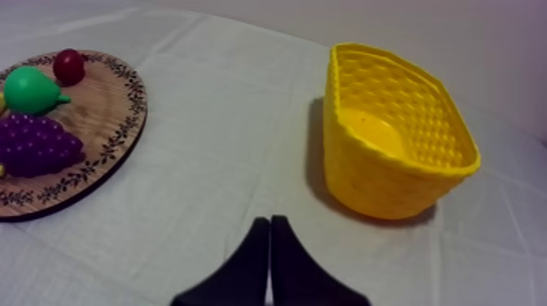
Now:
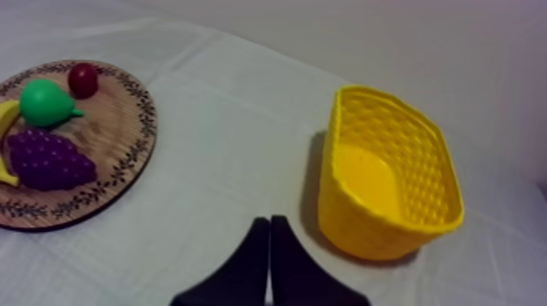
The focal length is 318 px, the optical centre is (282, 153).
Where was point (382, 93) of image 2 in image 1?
[378, 51]
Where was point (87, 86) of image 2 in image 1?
[73, 72]
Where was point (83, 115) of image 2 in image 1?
[70, 101]
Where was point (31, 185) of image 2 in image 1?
[17, 173]
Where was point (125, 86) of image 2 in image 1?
[112, 69]
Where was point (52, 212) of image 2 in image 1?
[38, 196]
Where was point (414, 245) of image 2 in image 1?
[433, 195]
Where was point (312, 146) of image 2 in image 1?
[311, 111]
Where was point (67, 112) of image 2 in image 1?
[53, 98]
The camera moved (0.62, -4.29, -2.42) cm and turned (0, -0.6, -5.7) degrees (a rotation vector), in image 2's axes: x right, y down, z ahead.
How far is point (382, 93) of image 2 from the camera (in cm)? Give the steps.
Match in image 1: (378, 51)
Lens distortion: too large to triangulate
Depth by eye ≈ 43.0 cm
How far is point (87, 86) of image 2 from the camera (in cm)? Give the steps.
Match in image 1: (73, 72)
Lens distortion: too large to triangulate
Depth by eye ≈ 37.8 cm
